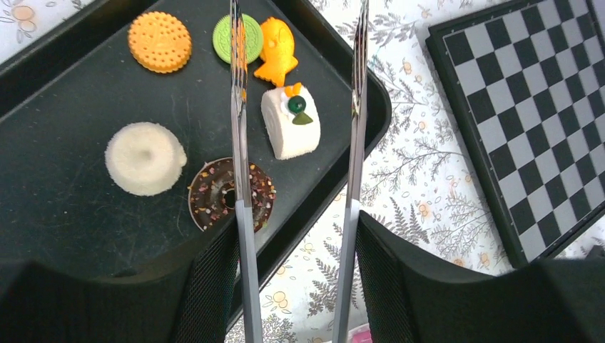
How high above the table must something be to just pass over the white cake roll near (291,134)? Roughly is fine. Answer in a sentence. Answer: The top of the white cake roll near (291,134) is 0.06 metres above the table.
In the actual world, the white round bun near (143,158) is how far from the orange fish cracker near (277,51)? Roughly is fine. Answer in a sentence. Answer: Between the white round bun near (143,158) and the orange fish cracker near (277,51), the distance is 0.15 metres.
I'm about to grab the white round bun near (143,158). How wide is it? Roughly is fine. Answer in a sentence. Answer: For the white round bun near (143,158), the width is 0.05 metres.
